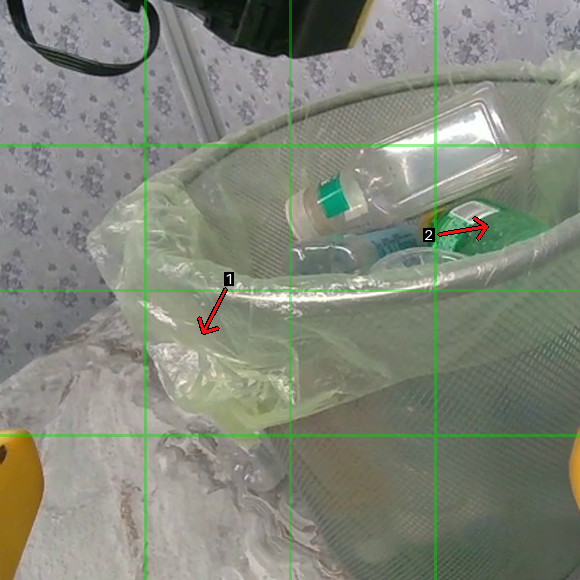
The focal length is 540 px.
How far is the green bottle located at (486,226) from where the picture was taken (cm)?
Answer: In camera coordinates, the green bottle located at (486,226) has a depth of 29.4 cm.
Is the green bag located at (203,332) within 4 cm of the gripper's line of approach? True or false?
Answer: False.
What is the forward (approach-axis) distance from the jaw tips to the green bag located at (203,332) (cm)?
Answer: The forward distance from the fingertips along the gripper's axis to the green bag located at (203,332) is 12.4 cm.
